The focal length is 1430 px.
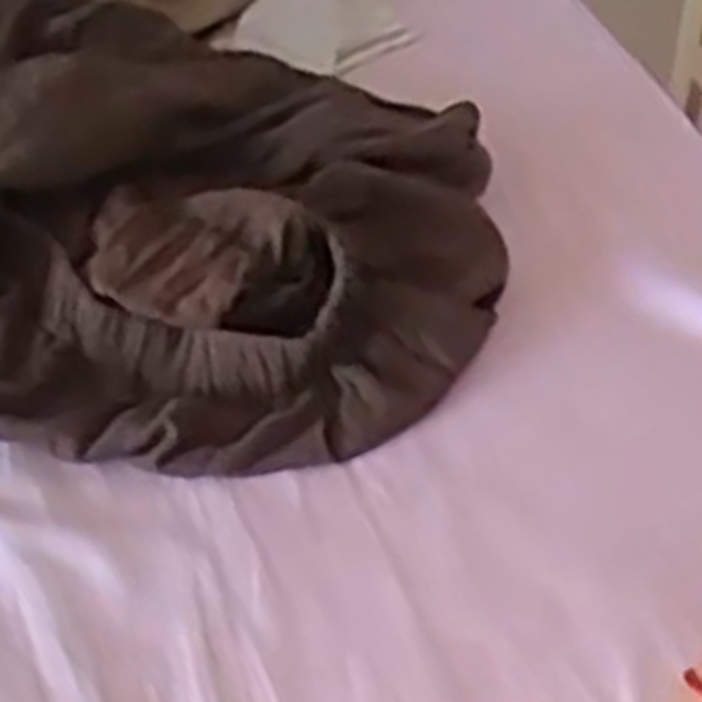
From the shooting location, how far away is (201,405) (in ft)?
2.061

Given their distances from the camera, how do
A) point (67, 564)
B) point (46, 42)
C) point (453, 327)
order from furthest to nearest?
point (46, 42) > point (453, 327) > point (67, 564)

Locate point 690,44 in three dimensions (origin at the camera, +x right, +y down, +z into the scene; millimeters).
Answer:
(354, -317, 1514)

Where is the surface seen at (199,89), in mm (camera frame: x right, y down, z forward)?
(-77, -133, 762)

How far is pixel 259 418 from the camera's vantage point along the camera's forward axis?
634mm

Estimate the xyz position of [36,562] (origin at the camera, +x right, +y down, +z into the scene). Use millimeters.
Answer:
(-128, 87, 590)

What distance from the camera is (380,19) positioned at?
0.884m

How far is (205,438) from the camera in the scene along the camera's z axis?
0.626 m

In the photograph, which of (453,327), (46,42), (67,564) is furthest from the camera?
(46,42)

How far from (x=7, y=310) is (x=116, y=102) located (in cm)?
13.6

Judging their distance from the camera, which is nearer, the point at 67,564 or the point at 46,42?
the point at 67,564

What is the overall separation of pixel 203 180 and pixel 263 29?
0.133 m

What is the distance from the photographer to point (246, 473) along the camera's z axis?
2.057ft

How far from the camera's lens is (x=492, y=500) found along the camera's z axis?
0.627m

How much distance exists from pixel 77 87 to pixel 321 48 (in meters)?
0.173

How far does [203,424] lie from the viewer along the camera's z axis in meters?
0.626

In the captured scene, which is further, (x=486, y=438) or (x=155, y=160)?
(x=155, y=160)

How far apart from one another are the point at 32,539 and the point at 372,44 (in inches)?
15.68

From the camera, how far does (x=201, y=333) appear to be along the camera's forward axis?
646mm

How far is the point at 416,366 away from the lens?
2.173 feet

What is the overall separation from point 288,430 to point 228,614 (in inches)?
3.68

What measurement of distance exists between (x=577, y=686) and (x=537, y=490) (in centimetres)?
10.2
